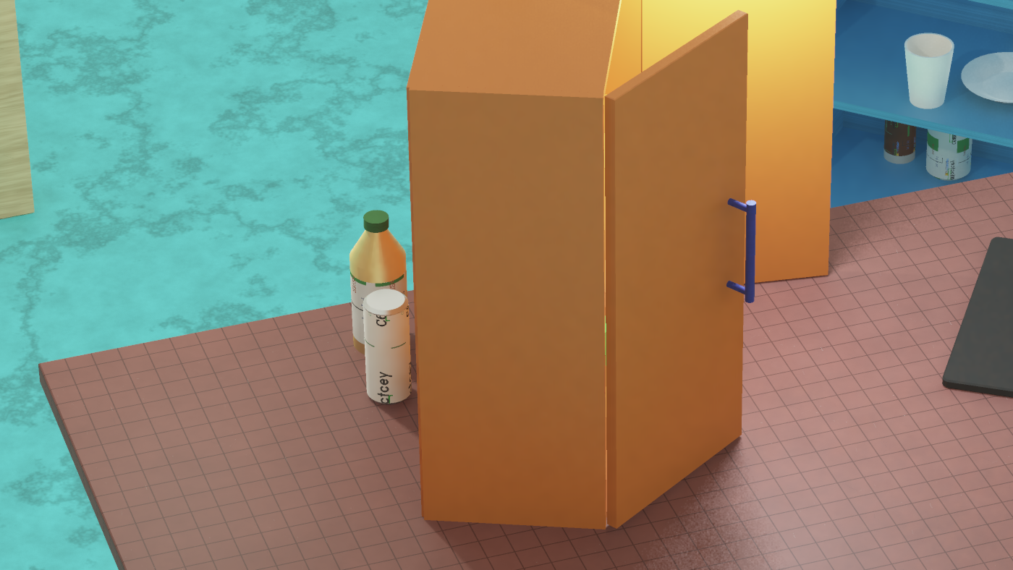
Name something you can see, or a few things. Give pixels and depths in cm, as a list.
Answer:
- can (387, 346): 496.9 cm

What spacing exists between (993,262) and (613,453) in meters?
0.71

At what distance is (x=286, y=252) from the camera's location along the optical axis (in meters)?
6.72

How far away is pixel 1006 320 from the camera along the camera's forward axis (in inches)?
201.69

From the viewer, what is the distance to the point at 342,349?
5.12 m

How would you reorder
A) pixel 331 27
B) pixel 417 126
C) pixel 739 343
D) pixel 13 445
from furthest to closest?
1. pixel 331 27
2. pixel 13 445
3. pixel 739 343
4. pixel 417 126

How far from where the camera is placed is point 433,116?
4529 mm

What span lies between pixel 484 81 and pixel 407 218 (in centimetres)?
227.6

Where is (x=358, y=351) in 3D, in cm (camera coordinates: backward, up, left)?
(-511.3, -7.9, 17.8)

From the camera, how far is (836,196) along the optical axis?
6804 millimetres

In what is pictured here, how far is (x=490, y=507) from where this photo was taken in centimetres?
480.9

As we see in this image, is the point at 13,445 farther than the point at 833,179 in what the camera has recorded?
No

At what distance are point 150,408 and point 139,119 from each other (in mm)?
2094

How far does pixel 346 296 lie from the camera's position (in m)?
6.62

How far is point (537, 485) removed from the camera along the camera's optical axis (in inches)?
188.39

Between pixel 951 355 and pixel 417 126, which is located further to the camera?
pixel 951 355

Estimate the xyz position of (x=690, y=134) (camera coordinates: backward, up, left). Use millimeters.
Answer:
(-4633, 164, -200)

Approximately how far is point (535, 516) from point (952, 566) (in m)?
0.47
